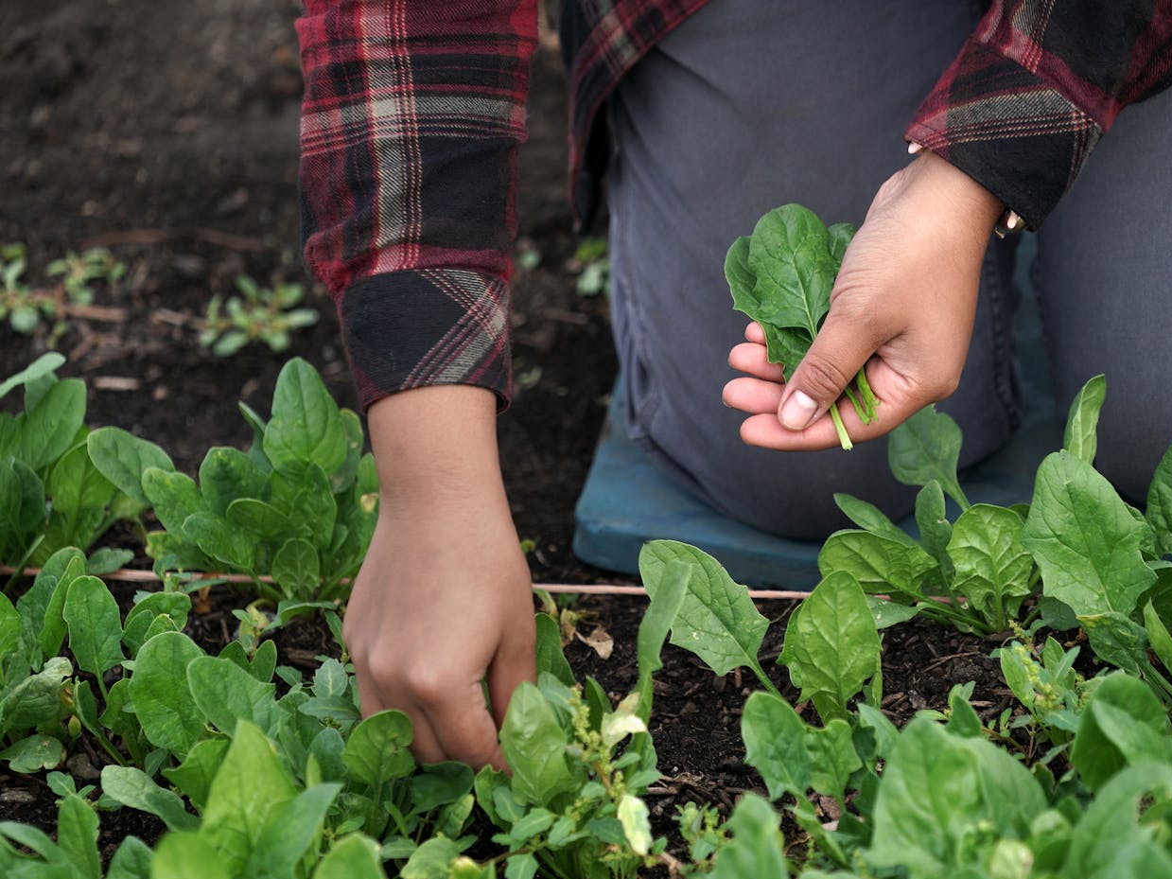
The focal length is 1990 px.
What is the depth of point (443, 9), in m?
1.041
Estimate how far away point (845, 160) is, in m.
1.270
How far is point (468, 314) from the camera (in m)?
1.000
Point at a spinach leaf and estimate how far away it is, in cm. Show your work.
Location: (793, 290)
Opposite edges: (768, 212), (846, 446)
Apparent span = √((846 - 768)² + (446 - 212)²) = 247 px
True span ≈ 12.5 cm
Distance from the camera = focal length × true span / apparent span = 1990 × 12.5 / 247 = 100.7 cm
